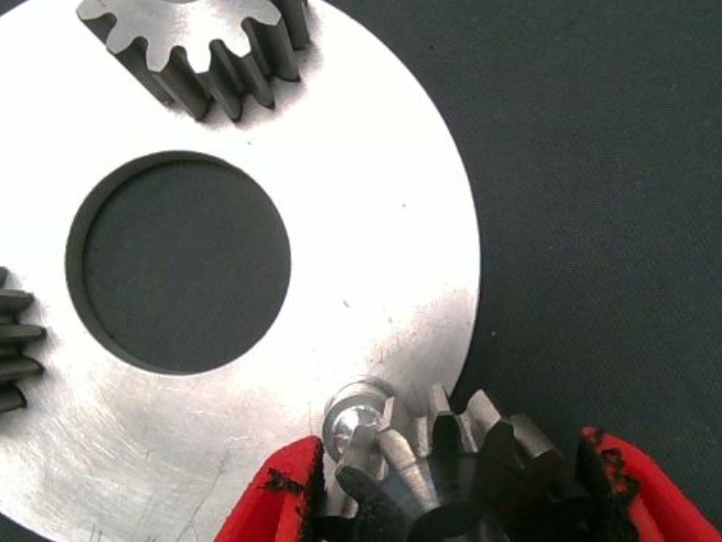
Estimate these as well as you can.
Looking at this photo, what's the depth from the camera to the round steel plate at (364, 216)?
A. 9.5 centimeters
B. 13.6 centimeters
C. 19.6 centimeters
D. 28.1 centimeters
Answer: B
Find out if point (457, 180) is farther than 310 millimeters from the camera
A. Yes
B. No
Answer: B
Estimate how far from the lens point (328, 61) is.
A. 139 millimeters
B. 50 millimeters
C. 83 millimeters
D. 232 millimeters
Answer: A
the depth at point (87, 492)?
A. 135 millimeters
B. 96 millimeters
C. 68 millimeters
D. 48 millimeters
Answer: A
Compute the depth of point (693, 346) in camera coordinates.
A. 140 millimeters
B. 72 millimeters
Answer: A
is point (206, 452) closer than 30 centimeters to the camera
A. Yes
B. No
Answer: A
